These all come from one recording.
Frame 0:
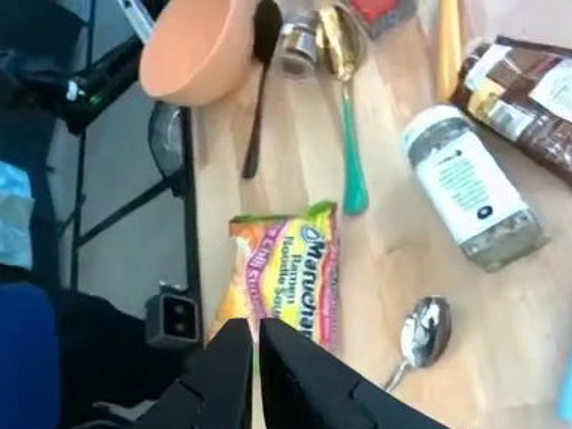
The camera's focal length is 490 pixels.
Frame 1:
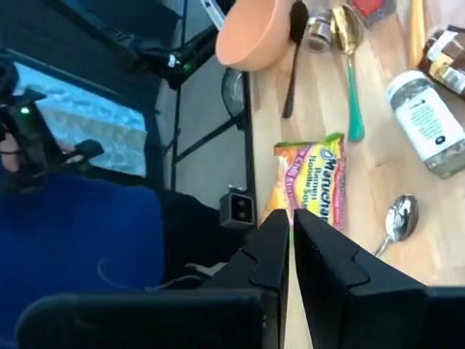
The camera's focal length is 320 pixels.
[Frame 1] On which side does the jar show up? right
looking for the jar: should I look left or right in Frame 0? right
